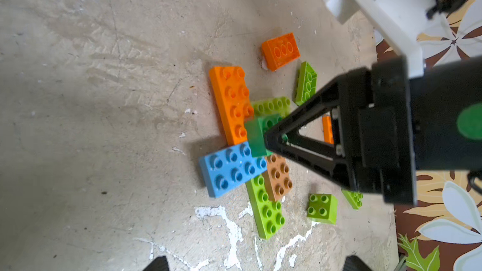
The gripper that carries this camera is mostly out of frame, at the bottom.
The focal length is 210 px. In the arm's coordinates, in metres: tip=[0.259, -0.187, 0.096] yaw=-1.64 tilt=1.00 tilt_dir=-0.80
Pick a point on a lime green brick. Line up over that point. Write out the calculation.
Lime green brick: pixel (268, 217)
Going straight down, the gripper lands at: (175, 241)
Gap right in the picture ≈ 0.089 m
Gap up in the picture ≈ 0.011 m
Picture right, in the arm's axes = (cos(yaw), sin(yaw)) = (cos(-1.64), sin(-1.64)) = (-0.069, -0.998)
Picture up, in the arm's axes = (-sin(yaw), cos(yaw)) = (0.998, -0.069)
Move = gap right × picture right + gap up × picture up = 0.089 × (-0.069, -0.998) + 0.011 × (0.998, -0.069) = (0.005, -0.090) m
New position = tip + move = (0.259, -0.187) + (0.005, -0.090) = (0.264, -0.277) m
Distance to move = √(0.005² + (-0.090)²) = 0.090 m
Lined up already (within 0.02 m)? 0.090 ≥ 0.02, so no
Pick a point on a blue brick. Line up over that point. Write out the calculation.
Blue brick: pixel (229, 166)
Going straight down, the gripper lands at: (175, 241)
Gap right in the picture ≈ 0.032 m
Gap up in the picture ≈ 0.052 m
Picture right, in the arm's axes = (cos(yaw), sin(yaw)) = (cos(-1.64), sin(-1.64)) = (-0.069, -0.998)
Picture up, in the arm's axes = (-sin(yaw), cos(yaw)) = (0.998, -0.069)
Move = gap right × picture right + gap up × picture up = 0.032 × (-0.069, -0.998) + 0.052 × (0.998, -0.069) = (0.050, -0.036) m
New position = tip + move = (0.259, -0.187) + (0.050, -0.036) = (0.309, -0.223) m
Distance to move = √(0.050² + (-0.036)²) = 0.062 m
Lined up already (within 0.02 m)? 0.062 ≥ 0.02, so no
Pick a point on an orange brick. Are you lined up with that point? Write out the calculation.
Orange brick: pixel (281, 50)
Going straight down, the gripper lands at: (175, 241)
Gap right in the picture ≈ 0.109 m
Gap up in the picture ≈ 0.195 m
Picture right, in the arm's axes = (cos(yaw), sin(yaw)) = (cos(-1.64), sin(-1.64)) = (-0.069, -0.998)
Picture up, in the arm's axes = (-sin(yaw), cos(yaw)) = (0.998, -0.069)
Move = gap right × picture right + gap up × picture up = 0.109 × (-0.069, -0.998) + 0.195 × (0.998, -0.069) = (0.187, -0.122) m
New position = tip + move = (0.259, -0.187) + (0.187, -0.122) = (0.446, -0.309) m
Distance to move = √(0.187² + (-0.122)²) = 0.223 m
Lined up (within 0.02 m)? 0.223 ≥ 0.02, so no
